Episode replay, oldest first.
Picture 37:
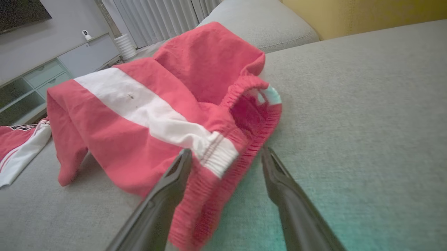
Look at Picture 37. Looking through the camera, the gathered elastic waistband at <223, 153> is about 0.11 m away.
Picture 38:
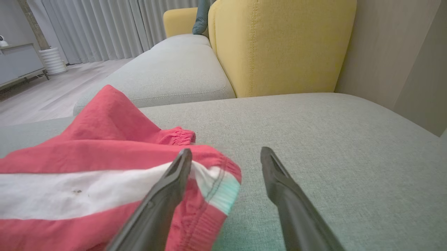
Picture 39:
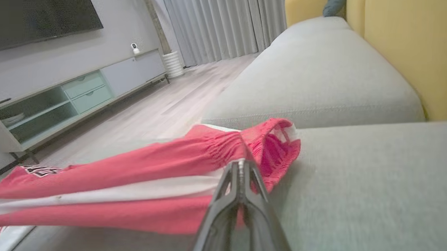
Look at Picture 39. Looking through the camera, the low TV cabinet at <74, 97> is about 2.06 m away.
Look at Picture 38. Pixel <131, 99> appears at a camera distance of 0.55 m.
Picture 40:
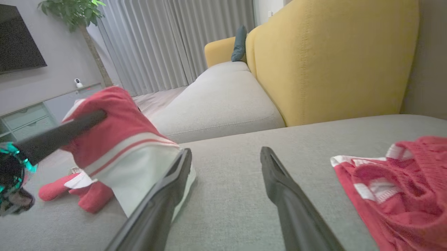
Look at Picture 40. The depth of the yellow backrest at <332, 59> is 0.42 m.
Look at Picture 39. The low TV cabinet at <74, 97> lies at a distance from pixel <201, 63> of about 2.48 m.
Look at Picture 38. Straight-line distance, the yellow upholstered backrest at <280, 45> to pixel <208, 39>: 1.88 m.
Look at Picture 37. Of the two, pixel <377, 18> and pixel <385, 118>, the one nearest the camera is pixel <385, 118>.
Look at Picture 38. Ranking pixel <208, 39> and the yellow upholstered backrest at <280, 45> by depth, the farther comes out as pixel <208, 39>.
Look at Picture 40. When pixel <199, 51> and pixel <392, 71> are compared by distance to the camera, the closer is pixel <392, 71>.
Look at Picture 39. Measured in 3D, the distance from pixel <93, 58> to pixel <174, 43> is 1.72 m.
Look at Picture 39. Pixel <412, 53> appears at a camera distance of 0.50 m.
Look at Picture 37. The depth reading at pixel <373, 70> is 0.18 m.
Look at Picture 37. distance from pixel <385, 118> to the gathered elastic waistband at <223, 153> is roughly 0.14 m
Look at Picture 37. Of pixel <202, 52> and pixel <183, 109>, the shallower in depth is pixel <183, 109>.
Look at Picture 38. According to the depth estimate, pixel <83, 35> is 3.01 m from the camera.
